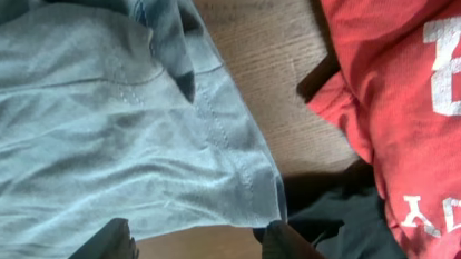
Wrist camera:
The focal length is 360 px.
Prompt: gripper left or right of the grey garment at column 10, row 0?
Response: right

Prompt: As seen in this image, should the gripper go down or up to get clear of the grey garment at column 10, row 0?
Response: down

